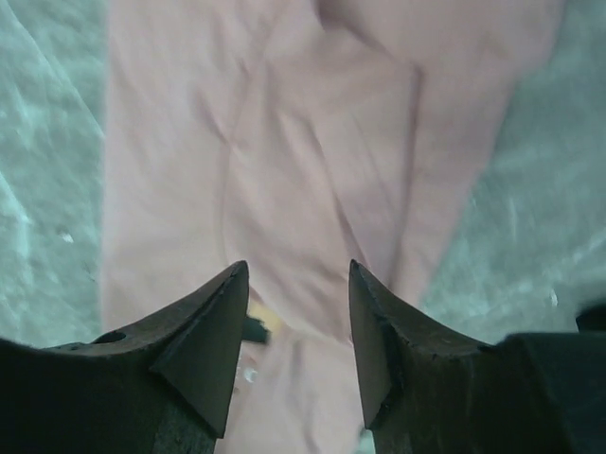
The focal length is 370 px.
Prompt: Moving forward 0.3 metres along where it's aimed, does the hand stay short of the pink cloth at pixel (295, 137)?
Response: no

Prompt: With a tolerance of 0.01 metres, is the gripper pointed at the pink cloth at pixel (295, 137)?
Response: no

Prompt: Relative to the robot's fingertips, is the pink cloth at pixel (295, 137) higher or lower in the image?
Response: higher

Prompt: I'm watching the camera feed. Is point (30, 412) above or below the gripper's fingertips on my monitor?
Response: below

